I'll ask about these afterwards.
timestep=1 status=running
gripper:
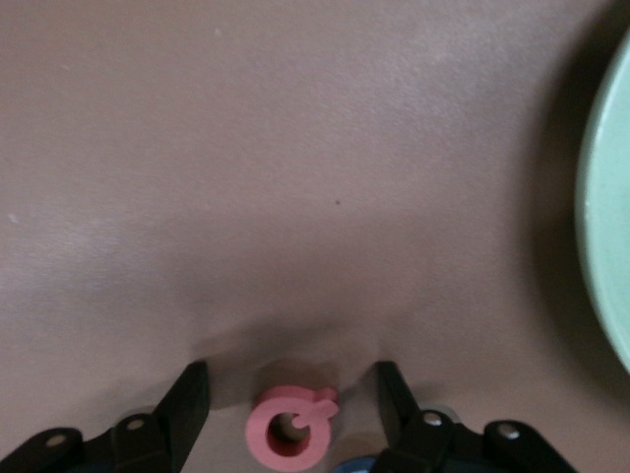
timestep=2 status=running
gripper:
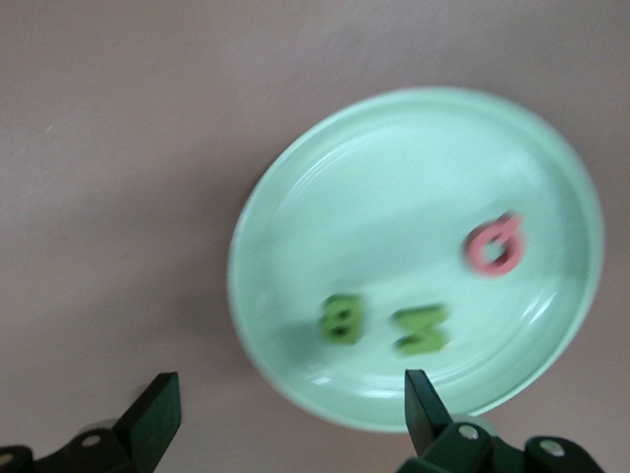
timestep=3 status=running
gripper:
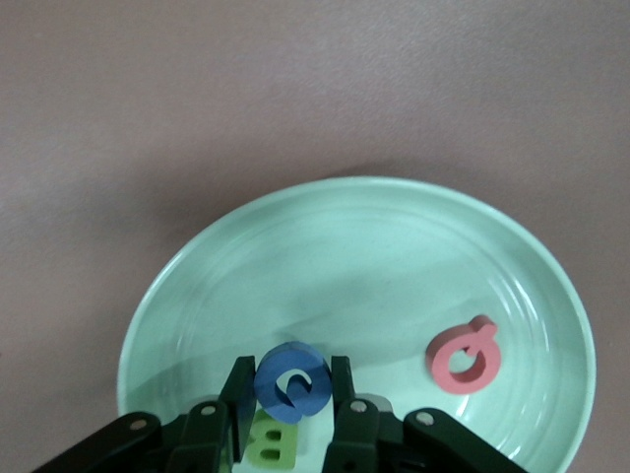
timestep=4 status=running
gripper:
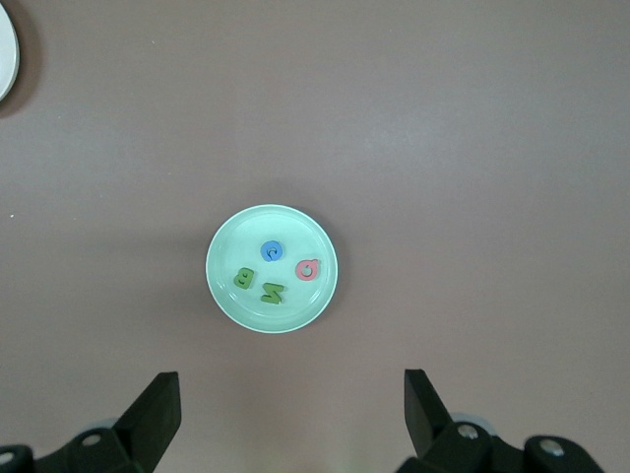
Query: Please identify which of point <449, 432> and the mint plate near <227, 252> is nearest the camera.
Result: Point <449, 432>.
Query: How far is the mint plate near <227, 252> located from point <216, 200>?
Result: About 0.082 m.
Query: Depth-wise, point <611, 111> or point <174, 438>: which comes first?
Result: Point <611, 111>.
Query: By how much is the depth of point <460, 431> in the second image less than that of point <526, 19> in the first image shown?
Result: 0.027 m.
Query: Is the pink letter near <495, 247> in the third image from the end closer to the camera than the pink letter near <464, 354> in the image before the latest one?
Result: No.
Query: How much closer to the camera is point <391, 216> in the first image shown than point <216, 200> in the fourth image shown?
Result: 0.445 m.
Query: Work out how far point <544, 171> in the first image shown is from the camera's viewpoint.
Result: About 0.136 m.
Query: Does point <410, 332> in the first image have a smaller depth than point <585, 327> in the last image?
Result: Yes.
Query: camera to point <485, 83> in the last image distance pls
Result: About 0.549 m.
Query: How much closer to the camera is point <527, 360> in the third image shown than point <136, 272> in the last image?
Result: 0.435 m.
